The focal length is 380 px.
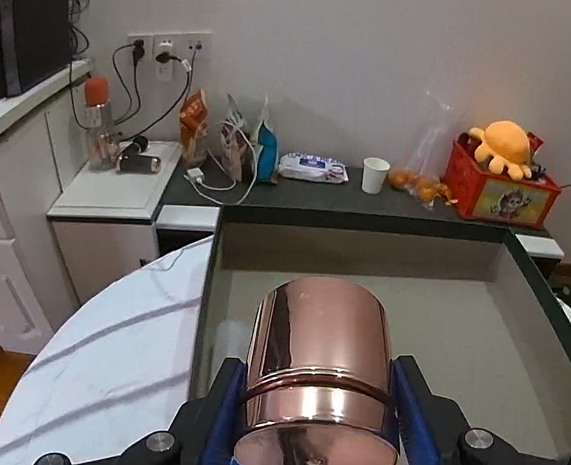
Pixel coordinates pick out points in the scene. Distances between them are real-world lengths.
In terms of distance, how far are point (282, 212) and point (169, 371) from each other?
15.4 cm

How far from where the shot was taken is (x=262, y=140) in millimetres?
973

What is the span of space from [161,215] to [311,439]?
0.89 metres

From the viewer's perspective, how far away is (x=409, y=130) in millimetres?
1106

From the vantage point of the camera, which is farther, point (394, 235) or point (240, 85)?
point (240, 85)

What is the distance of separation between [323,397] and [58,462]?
64 mm

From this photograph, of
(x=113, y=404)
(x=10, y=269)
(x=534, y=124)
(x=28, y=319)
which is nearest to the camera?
(x=113, y=404)

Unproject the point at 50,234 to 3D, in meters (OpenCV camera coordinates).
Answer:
(-0.613, -0.009, 0.865)

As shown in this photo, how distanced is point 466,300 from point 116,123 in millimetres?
1107

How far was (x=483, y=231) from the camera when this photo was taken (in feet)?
1.10

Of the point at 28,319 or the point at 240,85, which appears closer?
the point at 28,319

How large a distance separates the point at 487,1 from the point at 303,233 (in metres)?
1.02

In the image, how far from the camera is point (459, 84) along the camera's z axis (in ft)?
3.32

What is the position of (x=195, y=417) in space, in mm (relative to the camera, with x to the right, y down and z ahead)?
(-22, 43, 82)

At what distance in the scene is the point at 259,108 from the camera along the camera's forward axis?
1081mm

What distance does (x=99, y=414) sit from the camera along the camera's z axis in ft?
0.70

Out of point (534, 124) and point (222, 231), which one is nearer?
point (222, 231)

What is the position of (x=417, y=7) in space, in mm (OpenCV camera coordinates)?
(347, -631, 887)

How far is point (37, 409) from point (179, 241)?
2.355 ft

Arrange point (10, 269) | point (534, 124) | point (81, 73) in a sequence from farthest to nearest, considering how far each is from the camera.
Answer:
point (534, 124), point (81, 73), point (10, 269)

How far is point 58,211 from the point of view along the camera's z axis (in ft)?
2.79

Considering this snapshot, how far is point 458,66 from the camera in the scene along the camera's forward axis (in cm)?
97.7

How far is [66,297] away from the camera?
948 mm
